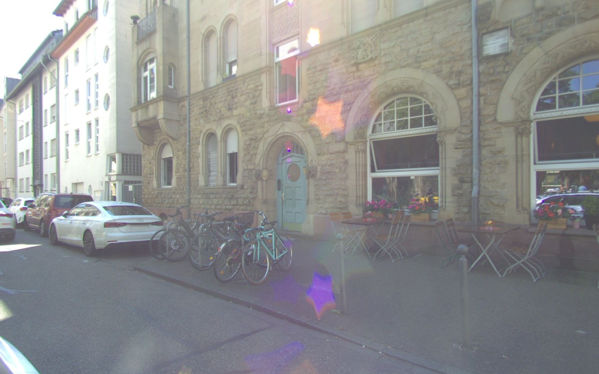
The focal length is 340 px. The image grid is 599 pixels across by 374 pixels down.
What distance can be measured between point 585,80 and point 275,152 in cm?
753

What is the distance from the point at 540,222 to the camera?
660 centimetres

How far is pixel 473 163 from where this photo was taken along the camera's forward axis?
6.99m

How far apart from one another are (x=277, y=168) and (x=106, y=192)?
14.1 metres

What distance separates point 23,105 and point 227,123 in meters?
36.6

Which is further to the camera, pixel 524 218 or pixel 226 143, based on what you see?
pixel 226 143

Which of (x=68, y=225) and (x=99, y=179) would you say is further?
(x=99, y=179)

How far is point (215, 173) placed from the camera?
1305cm

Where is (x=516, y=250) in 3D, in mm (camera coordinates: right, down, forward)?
(3599, 1022, 5810)

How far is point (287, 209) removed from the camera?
1094cm

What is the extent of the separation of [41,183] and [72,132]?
9.36 metres

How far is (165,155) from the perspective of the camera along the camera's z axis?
15.6 meters

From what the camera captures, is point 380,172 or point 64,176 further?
point 64,176

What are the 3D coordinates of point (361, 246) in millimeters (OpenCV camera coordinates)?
(1544, 1457, 8624)

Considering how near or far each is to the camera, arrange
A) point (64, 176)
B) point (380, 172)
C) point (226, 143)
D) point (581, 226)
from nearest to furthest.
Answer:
point (581, 226)
point (380, 172)
point (226, 143)
point (64, 176)

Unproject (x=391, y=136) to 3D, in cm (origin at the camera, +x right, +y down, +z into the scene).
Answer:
(226, -121, 850)

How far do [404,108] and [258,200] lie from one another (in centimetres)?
532

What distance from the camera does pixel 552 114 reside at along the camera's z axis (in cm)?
647

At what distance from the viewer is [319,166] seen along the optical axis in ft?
31.2

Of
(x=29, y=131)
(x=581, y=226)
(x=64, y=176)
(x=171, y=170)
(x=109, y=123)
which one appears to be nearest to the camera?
(x=581, y=226)

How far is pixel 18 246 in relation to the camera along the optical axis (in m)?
10.2

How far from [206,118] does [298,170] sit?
4.18 meters

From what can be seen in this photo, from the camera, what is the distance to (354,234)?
28.4 ft
